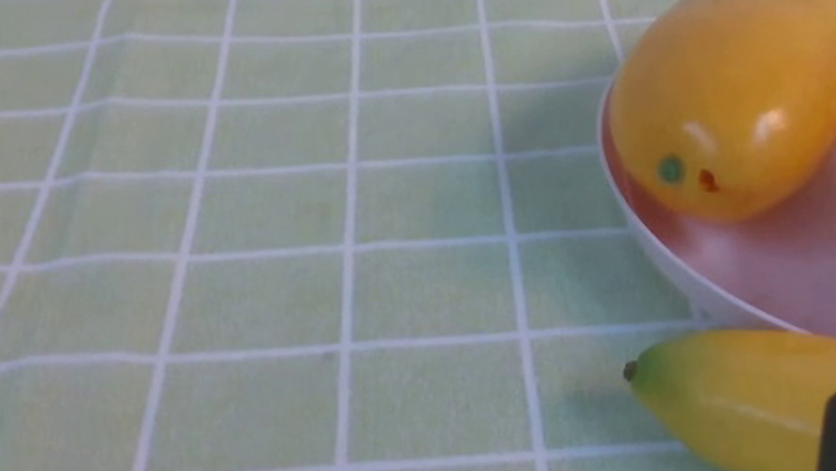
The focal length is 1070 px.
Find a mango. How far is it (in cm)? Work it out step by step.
Position in the image: (738, 88)
Opposite edges: (660, 17), (831, 145)
Apparent size = √((831 - 660)² + (145 - 17)²) = 214 px
Physical size ≈ 5.7 cm
Distance = focal length × physical size / apparent size = 1070 × 5.7 / 214 = 28.5 cm
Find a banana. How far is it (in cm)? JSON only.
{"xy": [738, 395], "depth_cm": 23.3}
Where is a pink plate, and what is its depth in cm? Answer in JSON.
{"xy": [803, 266], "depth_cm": 29.9}
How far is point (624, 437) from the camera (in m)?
0.261
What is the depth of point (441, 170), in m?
0.341
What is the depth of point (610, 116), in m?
0.312
